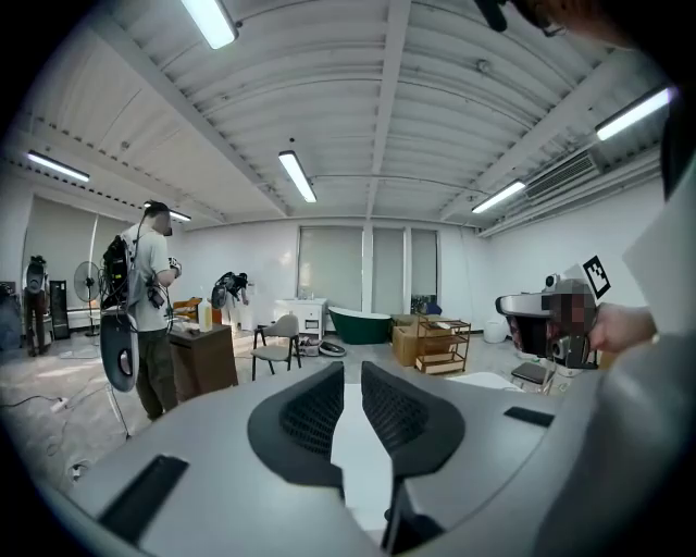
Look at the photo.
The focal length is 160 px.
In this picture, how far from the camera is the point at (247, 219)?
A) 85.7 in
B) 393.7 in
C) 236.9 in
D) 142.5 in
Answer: D) 142.5 in
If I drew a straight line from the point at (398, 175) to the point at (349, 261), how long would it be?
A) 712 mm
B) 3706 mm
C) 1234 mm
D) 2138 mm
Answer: D) 2138 mm
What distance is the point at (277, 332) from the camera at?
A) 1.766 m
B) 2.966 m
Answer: A) 1.766 m
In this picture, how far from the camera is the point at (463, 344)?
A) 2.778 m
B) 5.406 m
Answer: A) 2.778 m
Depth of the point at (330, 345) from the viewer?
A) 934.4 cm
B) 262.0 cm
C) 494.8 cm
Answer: B) 262.0 cm
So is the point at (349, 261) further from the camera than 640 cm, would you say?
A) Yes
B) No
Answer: B) No
